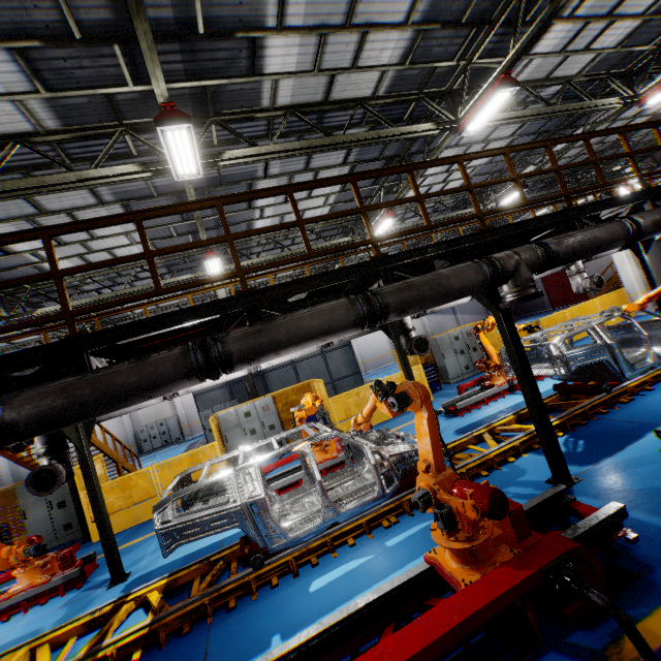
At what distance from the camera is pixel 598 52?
10.0m

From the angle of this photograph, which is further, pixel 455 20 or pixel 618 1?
pixel 618 1

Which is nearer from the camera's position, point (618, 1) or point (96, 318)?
point (96, 318)

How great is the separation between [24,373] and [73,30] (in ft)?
17.5

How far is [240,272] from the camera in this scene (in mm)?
4336

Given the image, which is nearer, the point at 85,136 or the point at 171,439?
the point at 85,136

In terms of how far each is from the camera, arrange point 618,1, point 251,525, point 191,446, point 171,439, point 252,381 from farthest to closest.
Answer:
point 171,439
point 191,446
point 252,381
point 618,1
point 251,525

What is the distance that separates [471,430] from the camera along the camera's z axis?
861 centimetres

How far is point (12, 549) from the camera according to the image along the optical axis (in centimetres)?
680

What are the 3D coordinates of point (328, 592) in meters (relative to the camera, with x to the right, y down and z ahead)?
(-0.02, 3.57, 4.51)

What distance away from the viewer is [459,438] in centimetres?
764

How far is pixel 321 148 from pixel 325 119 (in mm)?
1457

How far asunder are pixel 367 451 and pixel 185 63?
796cm

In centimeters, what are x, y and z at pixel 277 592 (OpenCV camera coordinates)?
(-78, 385, 486)

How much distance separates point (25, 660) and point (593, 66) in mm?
19837

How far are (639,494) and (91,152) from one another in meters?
11.9

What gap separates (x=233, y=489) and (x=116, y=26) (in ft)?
25.0

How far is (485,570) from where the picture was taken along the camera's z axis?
11.1ft

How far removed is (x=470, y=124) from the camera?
28.9ft

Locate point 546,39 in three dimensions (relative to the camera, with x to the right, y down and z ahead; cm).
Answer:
(581, -780, 887)

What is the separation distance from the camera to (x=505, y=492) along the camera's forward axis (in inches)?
214

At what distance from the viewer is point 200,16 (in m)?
5.54

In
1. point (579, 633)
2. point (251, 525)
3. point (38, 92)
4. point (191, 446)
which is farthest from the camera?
point (191, 446)
